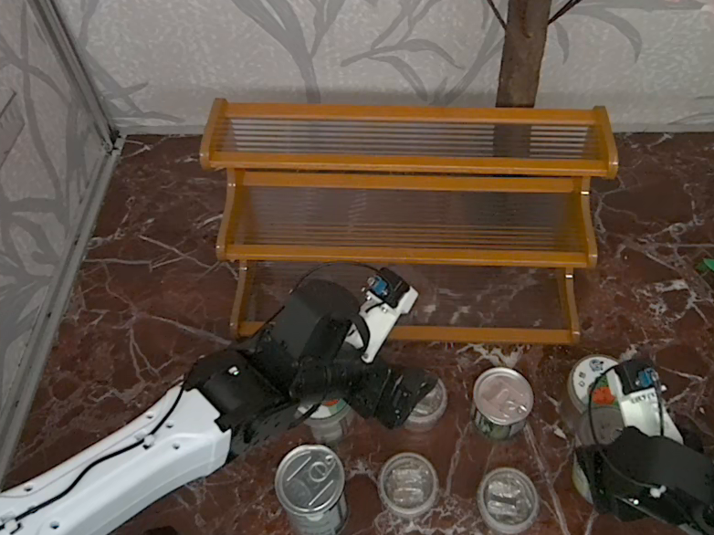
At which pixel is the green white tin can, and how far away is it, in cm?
(311, 481), 73.5 cm
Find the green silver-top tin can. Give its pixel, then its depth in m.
(502, 396), 0.854 m
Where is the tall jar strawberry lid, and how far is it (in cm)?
(336, 422), 82.4 cm
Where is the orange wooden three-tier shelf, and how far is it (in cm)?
(483, 211), 113.0 cm
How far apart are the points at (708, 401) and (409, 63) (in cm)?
69.4
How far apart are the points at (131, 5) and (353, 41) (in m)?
0.357
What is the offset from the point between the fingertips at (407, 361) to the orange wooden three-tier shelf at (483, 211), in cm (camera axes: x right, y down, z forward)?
13.3, -16.4, 34.0
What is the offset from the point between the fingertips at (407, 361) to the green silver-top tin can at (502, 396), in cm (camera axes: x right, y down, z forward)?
12.2, 6.2, 6.4
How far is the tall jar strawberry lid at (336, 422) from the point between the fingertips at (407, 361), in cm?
12.5
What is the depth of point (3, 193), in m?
0.973
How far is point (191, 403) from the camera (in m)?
0.544
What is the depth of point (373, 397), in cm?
69.1
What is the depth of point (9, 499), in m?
0.447
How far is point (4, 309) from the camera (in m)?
0.970
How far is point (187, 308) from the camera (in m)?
1.004
